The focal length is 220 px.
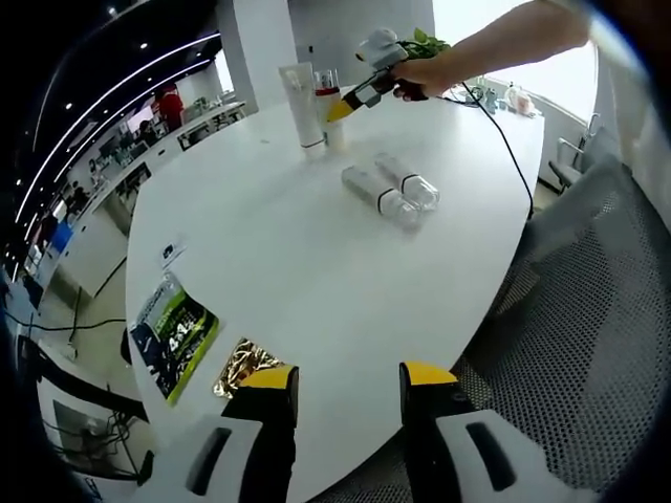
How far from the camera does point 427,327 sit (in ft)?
0.558

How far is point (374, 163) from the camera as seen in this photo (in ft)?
1.086

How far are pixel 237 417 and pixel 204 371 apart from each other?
144mm

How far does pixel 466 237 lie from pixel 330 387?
0.205 m

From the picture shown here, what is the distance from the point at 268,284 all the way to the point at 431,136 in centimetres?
44.5

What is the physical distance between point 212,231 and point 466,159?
17.57 inches

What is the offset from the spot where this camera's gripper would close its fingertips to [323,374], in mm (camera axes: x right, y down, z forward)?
(-15, 35, 33)

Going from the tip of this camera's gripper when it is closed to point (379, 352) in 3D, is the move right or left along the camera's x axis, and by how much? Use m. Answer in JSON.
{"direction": "right", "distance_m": 0.028}

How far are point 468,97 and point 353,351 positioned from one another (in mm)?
1194

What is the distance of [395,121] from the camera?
0.482 meters

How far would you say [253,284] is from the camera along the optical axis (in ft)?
0.712

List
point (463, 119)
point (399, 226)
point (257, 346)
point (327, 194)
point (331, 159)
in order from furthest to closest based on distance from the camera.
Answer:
point (463, 119)
point (331, 159)
point (327, 194)
point (399, 226)
point (257, 346)

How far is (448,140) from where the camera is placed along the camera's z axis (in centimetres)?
38.8

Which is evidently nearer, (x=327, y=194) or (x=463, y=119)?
(x=327, y=194)

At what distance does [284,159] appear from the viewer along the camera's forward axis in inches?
15.37

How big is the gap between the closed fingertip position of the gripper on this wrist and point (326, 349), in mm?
50

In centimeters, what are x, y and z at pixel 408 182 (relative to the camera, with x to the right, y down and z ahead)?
(7.7, -10.2, 25.4)

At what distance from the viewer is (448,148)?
0.362 meters

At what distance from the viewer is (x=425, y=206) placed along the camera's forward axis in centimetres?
25.8

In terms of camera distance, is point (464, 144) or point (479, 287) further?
point (464, 144)

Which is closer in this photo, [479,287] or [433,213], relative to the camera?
[479,287]

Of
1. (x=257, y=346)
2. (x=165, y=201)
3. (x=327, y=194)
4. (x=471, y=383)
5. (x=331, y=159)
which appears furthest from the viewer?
(x=165, y=201)

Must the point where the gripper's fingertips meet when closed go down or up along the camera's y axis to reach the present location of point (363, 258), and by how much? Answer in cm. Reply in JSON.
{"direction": "up", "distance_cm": 5.7}

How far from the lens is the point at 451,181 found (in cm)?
28.8

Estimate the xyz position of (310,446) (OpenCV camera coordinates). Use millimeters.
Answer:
(-26, 135, 122)

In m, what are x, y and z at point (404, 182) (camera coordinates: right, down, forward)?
(0.073, -0.103, 0.257)

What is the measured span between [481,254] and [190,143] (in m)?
4.401
